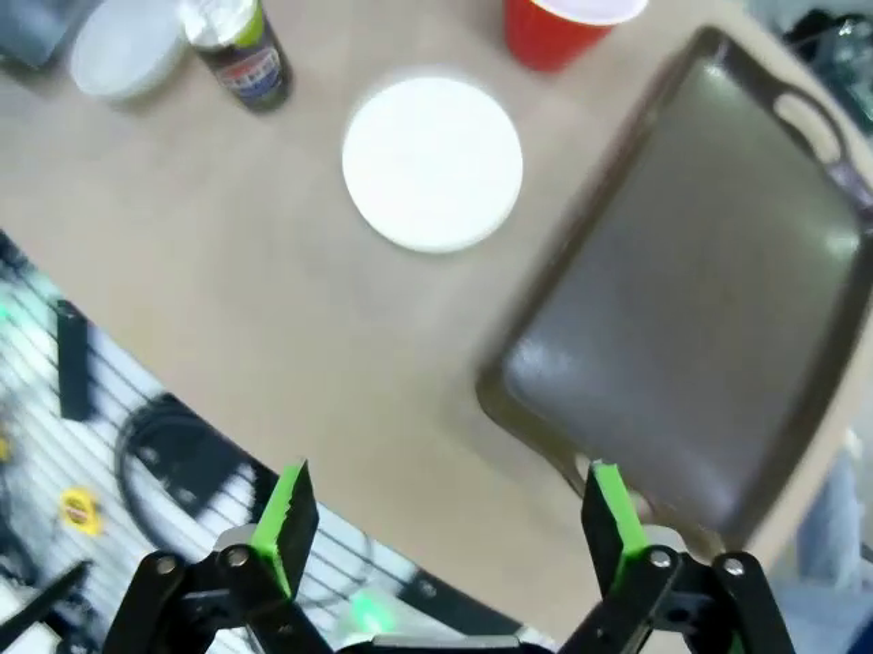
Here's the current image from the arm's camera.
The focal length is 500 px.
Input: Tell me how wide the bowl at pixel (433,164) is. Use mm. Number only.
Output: 117
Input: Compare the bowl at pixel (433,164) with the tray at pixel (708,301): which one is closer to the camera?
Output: bowl
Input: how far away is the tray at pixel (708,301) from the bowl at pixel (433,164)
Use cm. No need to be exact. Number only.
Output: 24
